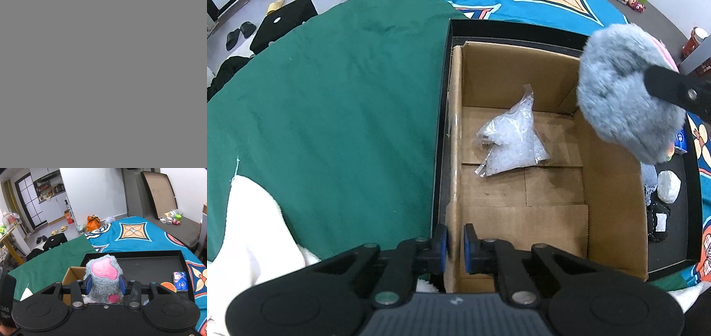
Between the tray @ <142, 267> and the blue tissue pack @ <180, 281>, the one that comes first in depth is the blue tissue pack.
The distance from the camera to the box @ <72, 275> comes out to 0.291 metres.
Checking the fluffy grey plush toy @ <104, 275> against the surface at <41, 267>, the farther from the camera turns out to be the surface at <41, 267>.
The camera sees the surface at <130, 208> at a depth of 1.542 metres.
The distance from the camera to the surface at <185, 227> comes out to 0.519 metres.
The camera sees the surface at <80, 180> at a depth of 1.068 metres.
